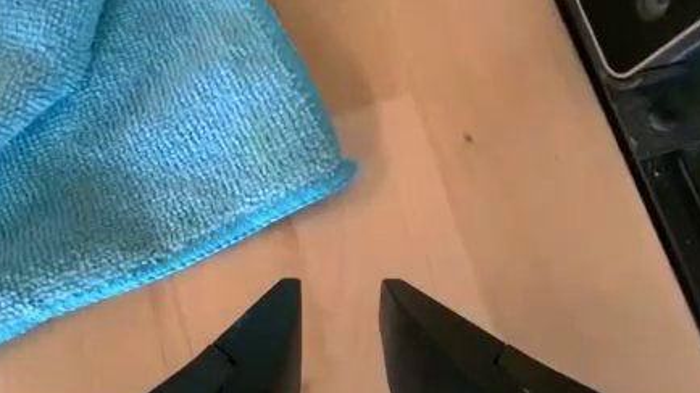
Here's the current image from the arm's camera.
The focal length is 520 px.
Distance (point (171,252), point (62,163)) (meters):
0.043
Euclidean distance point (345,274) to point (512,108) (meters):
0.067
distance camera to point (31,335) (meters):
0.132
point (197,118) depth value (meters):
0.145
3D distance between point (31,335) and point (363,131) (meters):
0.107
